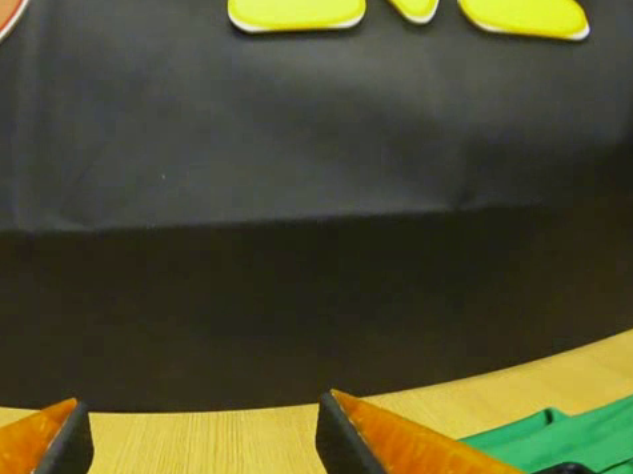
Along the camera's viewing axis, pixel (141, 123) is 0.271 meters out.
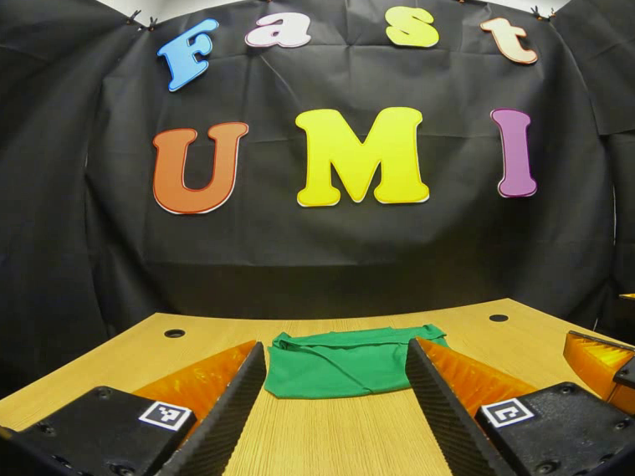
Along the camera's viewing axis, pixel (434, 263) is 0.692 meters out.
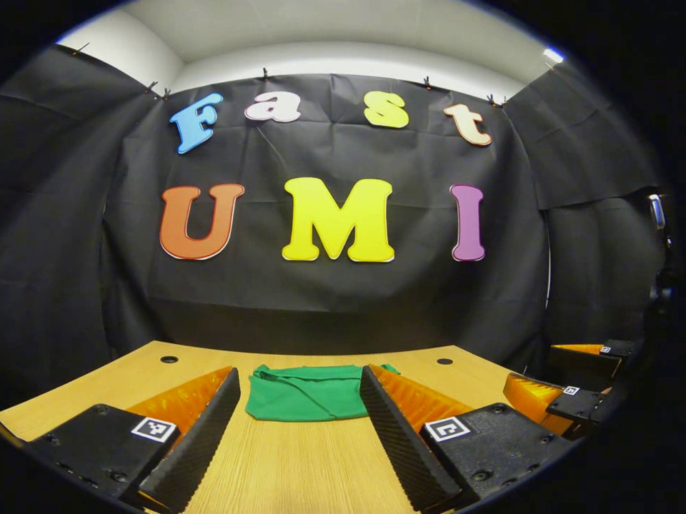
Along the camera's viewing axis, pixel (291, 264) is 0.674 meters out.
